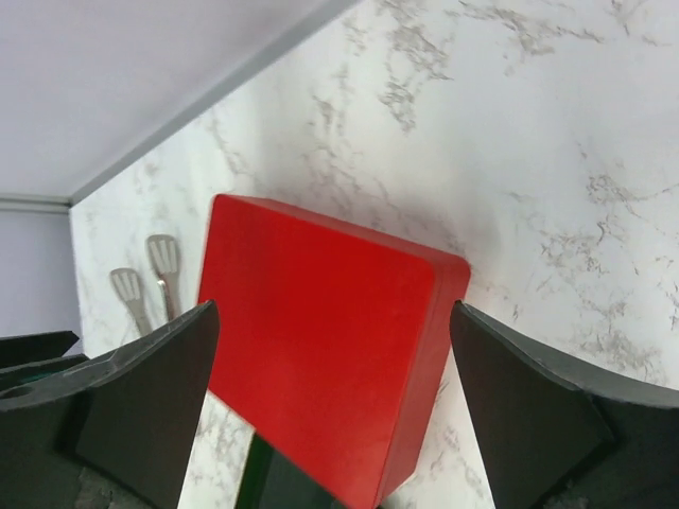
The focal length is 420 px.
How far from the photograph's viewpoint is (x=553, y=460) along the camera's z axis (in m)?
0.078

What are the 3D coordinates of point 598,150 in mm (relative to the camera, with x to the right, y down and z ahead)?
(169, -68, 266)

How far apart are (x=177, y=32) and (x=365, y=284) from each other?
329 mm

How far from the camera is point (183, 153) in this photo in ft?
1.843

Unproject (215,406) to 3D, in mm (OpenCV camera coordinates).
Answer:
(-154, 192, 524)

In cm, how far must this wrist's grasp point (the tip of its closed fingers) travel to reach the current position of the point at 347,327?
16.4

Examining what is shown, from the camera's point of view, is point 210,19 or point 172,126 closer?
point 210,19

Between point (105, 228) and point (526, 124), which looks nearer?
point (526, 124)

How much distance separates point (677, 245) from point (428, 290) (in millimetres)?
147

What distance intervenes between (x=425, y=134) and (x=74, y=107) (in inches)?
17.84

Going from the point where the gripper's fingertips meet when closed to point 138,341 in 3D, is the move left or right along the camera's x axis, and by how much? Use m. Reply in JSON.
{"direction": "left", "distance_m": 0.049}

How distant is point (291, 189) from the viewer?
1.431 feet

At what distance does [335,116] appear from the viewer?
0.398m

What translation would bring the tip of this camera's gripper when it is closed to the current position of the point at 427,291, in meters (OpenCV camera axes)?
(0.060, 0.002, 0.121)

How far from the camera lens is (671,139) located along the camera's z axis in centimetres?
24.4

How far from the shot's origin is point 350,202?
15.32 inches

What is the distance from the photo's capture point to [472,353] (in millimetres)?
124

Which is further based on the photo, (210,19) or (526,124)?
(210,19)

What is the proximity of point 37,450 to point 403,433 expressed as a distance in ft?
0.926

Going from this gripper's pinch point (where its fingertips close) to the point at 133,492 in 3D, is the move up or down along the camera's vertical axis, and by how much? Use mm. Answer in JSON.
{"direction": "down", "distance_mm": 31}

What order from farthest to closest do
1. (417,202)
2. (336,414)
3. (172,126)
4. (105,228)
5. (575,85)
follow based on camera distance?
(105,228), (172,126), (417,202), (336,414), (575,85)

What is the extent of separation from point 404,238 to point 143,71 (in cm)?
36.1

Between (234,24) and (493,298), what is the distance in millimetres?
366

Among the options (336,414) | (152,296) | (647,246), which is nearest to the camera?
(647,246)

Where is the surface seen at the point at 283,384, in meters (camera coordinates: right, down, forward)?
(-0.046, 0.110, 0.352)

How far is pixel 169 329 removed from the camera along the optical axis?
0.115 m

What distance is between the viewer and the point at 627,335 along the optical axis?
0.258 m
